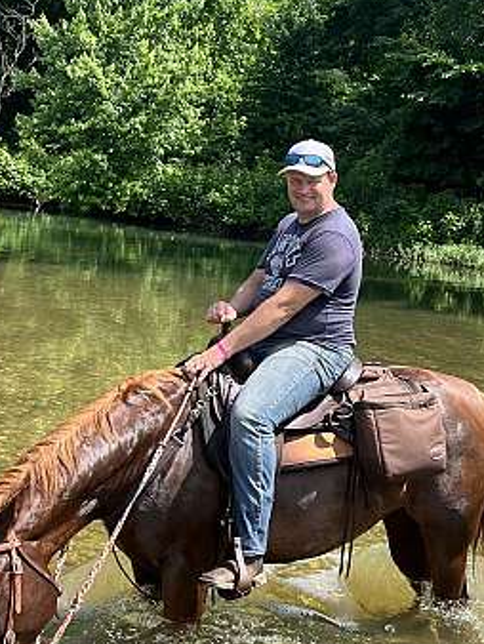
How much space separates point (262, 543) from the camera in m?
4.91

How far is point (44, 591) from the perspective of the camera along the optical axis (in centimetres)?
458

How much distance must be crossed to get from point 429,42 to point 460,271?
9318 millimetres

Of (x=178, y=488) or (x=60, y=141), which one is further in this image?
(x=60, y=141)

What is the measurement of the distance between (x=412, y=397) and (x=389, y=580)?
5.72 ft

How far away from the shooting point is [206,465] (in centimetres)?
503

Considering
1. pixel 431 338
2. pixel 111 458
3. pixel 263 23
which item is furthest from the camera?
pixel 263 23

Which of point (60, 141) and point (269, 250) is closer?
point (269, 250)

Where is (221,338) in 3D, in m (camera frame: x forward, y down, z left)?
(5.19, 0.08, 0.10)

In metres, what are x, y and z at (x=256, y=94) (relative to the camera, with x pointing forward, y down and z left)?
(43.55, -9.56, -0.61)

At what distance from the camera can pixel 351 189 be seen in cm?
3568

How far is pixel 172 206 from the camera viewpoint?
40471 mm

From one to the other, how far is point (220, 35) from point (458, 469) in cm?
4363

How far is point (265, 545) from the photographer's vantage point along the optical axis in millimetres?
5059

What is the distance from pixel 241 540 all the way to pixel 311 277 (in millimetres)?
1271

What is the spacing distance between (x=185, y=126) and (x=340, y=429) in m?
36.9

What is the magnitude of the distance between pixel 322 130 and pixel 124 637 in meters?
36.5

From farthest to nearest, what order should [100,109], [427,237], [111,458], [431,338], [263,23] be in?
[263,23] > [100,109] > [427,237] > [431,338] > [111,458]

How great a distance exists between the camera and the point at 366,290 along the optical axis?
22327 millimetres

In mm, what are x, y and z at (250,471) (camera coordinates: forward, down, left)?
(4859, 686, -43)

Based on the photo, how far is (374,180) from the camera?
116ft

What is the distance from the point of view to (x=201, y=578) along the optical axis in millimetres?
5067
